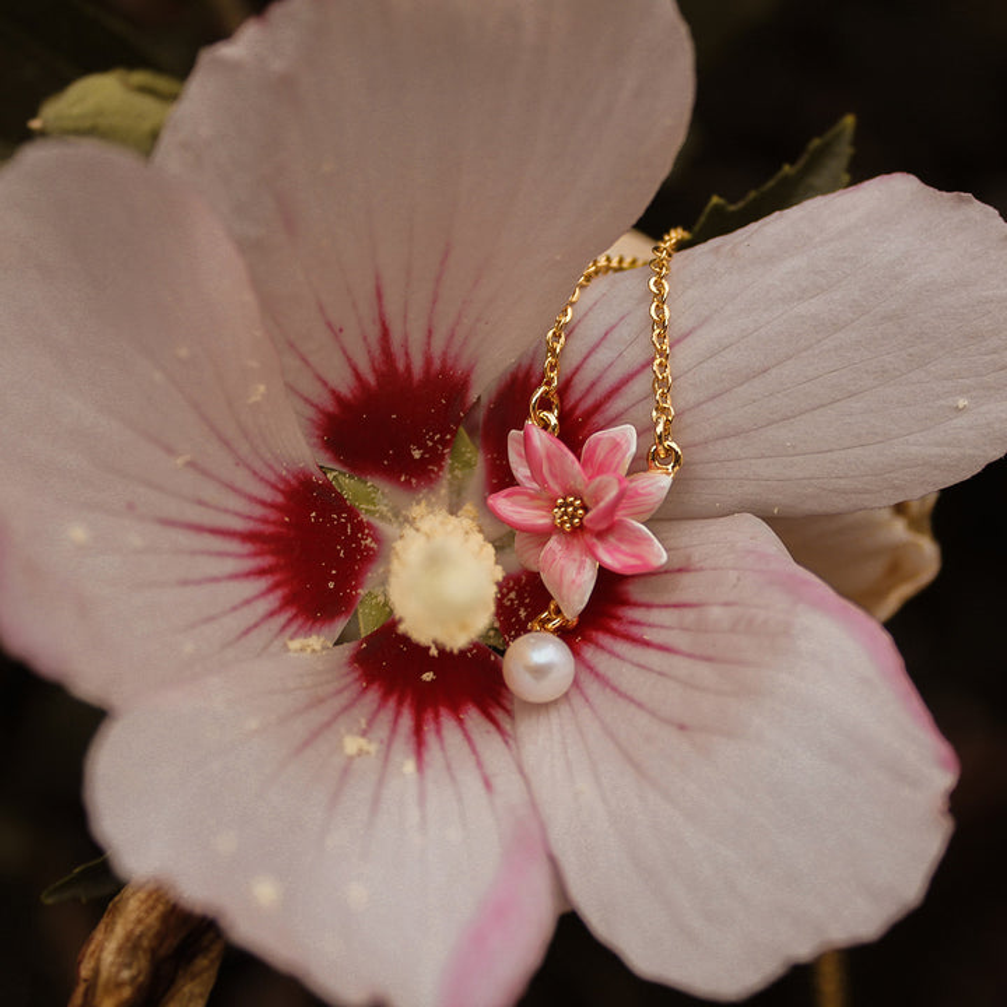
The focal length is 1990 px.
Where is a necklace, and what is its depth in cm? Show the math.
Position in the image: (583, 493)
Opposite edges: (533, 698), (676, 228)
Size in the image = √((676 - 533)² + (698 - 228)²) = 491 px
Real size ≈ 4.0 cm
Depth = focal length · real size / size in the image = 1990 · 4.0 / 491 = 16.2 cm
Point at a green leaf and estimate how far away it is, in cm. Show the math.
Position in the image: (783, 185)
Opposite edges: (681, 246), (852, 144)
Size in the image = √((852 - 681)² + (246 - 144)²) = 199 px
Real size ≈ 1.9 cm
Depth = focal length · real size / size in the image = 1990 · 1.9 / 199 = 19.0 cm
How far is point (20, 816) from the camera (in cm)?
24.0
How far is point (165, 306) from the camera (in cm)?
14.8
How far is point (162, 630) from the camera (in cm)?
15.1
